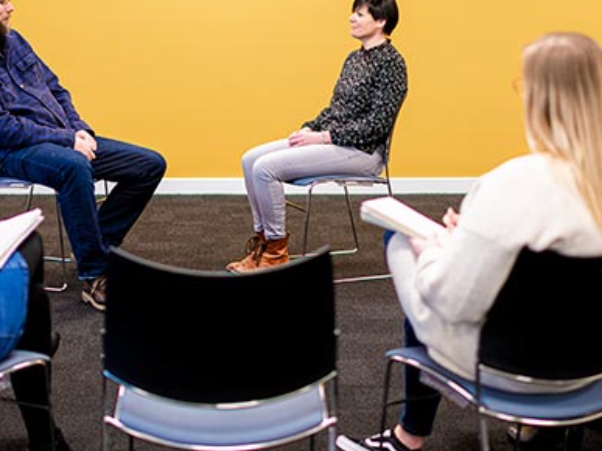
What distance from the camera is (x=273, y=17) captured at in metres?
6.06

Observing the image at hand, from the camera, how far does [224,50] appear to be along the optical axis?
6.11m

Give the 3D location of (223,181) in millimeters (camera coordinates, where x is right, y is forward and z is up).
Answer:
(-499, 6263, 284)

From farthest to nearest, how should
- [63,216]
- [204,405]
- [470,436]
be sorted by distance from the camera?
[63,216], [470,436], [204,405]

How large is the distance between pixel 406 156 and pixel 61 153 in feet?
9.29

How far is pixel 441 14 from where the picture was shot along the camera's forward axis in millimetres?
6107

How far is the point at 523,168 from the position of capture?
6.42 feet

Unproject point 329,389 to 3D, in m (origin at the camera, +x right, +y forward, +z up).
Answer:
(0.09, 3.20, -0.53)

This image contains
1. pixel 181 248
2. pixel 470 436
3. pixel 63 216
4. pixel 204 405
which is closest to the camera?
pixel 204 405

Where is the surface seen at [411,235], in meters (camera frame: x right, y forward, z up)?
(0.26, 2.28, -0.02)

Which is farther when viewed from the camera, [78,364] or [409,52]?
[409,52]

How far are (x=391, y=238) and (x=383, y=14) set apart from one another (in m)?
2.19

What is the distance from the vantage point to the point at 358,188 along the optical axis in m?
6.34

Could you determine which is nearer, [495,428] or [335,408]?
[335,408]

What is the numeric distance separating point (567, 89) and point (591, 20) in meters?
4.47

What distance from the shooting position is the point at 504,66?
6196 mm

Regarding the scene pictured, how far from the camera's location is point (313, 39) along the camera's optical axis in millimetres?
6096

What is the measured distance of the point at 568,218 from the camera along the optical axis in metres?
1.91

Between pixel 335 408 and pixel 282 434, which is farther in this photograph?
pixel 335 408

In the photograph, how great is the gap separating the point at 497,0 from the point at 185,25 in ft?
6.37

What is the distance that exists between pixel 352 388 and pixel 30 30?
3.77 metres

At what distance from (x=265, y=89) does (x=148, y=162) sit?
2024 millimetres

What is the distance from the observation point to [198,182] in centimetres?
626
